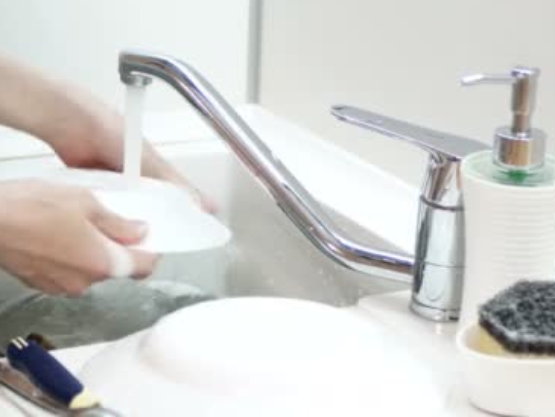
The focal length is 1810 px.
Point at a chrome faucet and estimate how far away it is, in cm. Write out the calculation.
Pixel: (307, 210)
Edge pixels: (119, 55), (463, 259)
Apparent span = √((463 - 119)² + (259 - 55)²) = 400 px
Actual span ≈ 31.3 cm
Distance = focal length · actual span / apparent span = 1810 · 31.3 / 400 = 141.6 cm
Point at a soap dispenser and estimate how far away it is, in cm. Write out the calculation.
Pixel: (511, 201)
Edge pixels: (475, 320), (526, 67)
Apparent span = √((526 - 475)² + (320 - 67)²) = 258 px
Actual span ≈ 18.2 cm
Distance = focal length · actual span / apparent span = 1810 · 18.2 / 258 = 127.7 cm
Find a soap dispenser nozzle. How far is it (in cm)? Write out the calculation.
Pixel: (520, 128)
Edge pixels: (508, 73), (525, 169)
Apparent span = √((525 - 508)² + (169 - 73)²) = 97 px
Actual span ≈ 6.8 cm
Distance = focal length · actual span / apparent span = 1810 · 6.8 / 97 = 126.9 cm
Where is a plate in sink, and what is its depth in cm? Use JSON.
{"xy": [146, 207], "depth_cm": 151.4}
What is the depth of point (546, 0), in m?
1.494
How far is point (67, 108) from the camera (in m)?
1.671
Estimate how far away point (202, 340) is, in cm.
126.1
